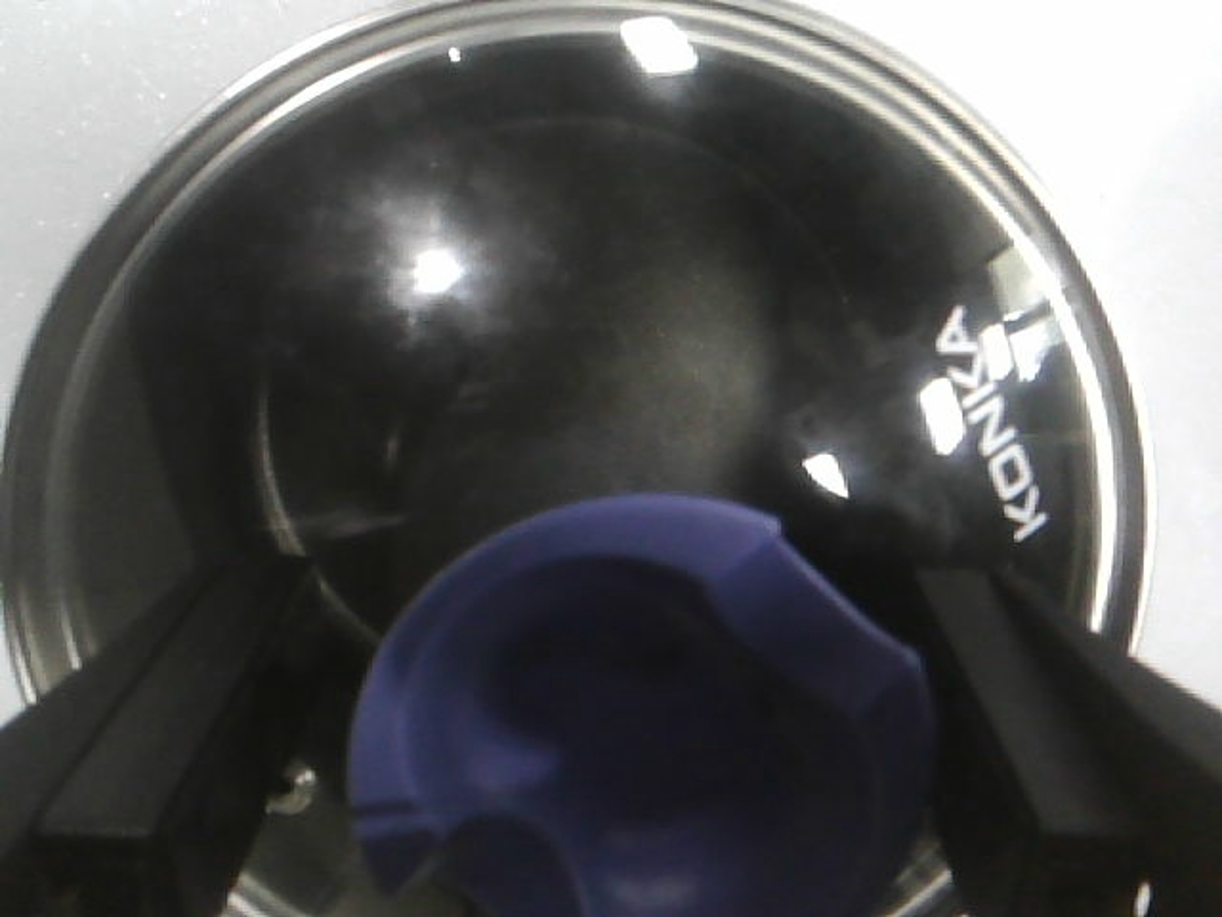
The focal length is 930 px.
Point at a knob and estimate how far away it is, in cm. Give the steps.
Position in the image: (650, 717)
Opposite edges: (358, 705), (930, 705)
Size in pixels = 930 − 358 = 572 px
Actual size ≈ 5.8 cm
Distance = focal length × actual size / size in pixels = 930 × 5.8 / 572 = 9.4 cm
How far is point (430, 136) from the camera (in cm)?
19.8
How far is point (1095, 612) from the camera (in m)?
0.156
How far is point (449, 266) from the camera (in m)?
0.211
